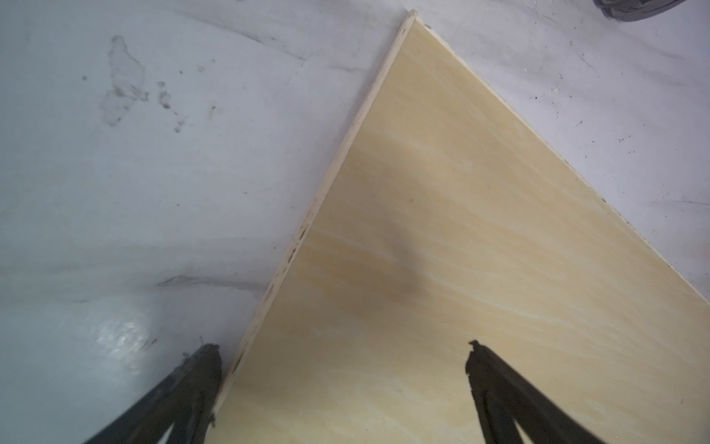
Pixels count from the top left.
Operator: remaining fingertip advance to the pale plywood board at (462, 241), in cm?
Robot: The fingertips would draw even with the pale plywood board at (462, 241) after a forward move of 5.0 centimeters.
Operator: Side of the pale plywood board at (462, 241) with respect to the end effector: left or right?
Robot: In the photo, the pale plywood board at (462, 241) is found to the right of the gripper.
